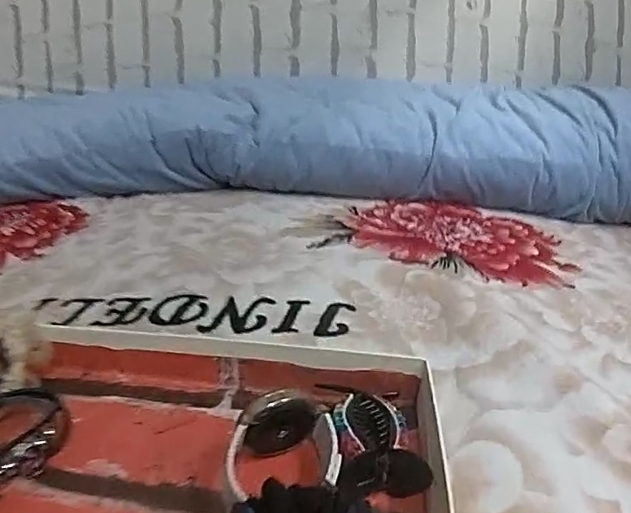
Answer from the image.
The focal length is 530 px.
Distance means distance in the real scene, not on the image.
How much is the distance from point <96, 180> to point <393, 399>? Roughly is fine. Approximately 0.60 metres
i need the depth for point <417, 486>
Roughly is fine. Approximately 0.24 metres
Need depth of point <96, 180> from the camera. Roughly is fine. Approximately 0.74 metres
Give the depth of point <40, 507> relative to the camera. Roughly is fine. Approximately 0.22 metres
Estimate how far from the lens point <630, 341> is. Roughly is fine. Approximately 0.39 metres
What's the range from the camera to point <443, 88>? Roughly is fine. Approximately 0.84 metres
